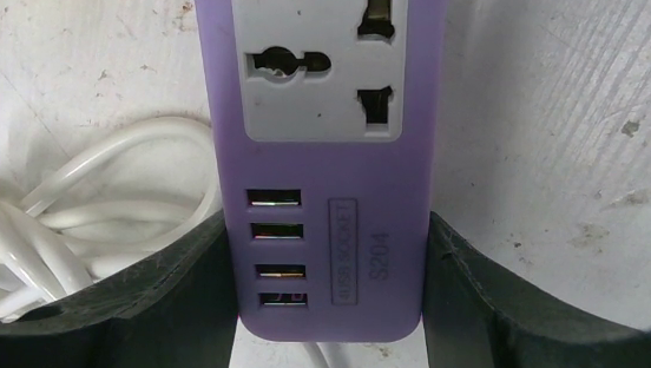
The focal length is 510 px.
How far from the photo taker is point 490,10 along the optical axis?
0.125m

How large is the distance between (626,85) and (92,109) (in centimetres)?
16.5

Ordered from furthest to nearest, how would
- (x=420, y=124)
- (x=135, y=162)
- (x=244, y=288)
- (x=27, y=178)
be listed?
(x=27, y=178) > (x=135, y=162) > (x=244, y=288) > (x=420, y=124)

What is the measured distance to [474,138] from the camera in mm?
140

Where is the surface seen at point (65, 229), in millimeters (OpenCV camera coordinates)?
(-91, 16, 183)

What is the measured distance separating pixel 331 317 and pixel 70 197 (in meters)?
0.113

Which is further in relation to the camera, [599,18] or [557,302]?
[599,18]

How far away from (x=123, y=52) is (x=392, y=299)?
0.371 ft

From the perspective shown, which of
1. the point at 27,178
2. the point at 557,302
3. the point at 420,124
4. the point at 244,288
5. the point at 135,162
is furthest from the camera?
the point at 27,178

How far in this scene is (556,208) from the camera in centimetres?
14.1

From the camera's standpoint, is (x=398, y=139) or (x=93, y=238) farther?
(x=93, y=238)

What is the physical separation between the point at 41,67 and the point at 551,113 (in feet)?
0.539

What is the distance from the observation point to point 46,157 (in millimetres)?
194

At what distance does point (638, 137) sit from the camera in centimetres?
12.6

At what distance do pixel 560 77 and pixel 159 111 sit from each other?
122 millimetres

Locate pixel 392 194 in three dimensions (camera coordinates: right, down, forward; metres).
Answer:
(0.015, 0.002, 0.116)

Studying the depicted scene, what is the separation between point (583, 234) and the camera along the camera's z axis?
142 millimetres

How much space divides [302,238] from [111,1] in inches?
3.84

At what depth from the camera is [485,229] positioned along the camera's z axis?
15.1cm

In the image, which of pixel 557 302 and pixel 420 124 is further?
pixel 420 124

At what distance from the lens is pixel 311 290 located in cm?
13.1

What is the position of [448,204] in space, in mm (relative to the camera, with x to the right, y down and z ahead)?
(37, 6, 151)

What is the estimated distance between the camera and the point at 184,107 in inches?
6.52
